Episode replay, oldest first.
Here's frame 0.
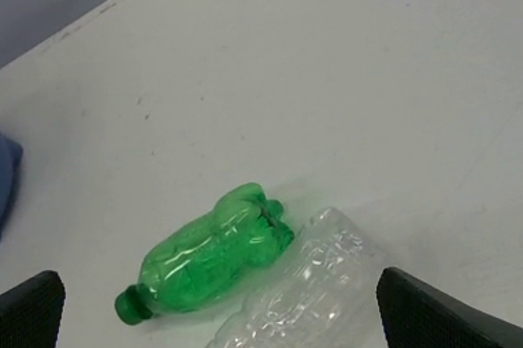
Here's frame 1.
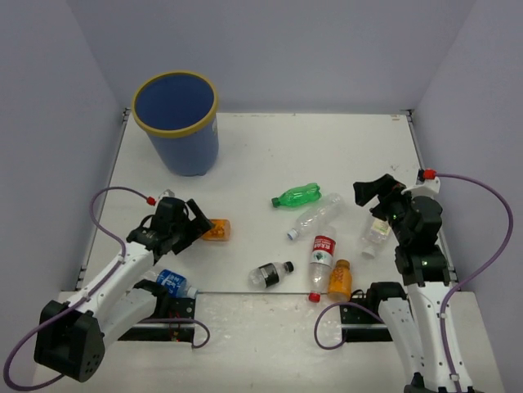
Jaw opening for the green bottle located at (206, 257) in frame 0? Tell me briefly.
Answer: Best guess: 0.060 meters.
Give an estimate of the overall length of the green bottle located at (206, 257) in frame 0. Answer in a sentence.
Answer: I'd say 0.160 meters.
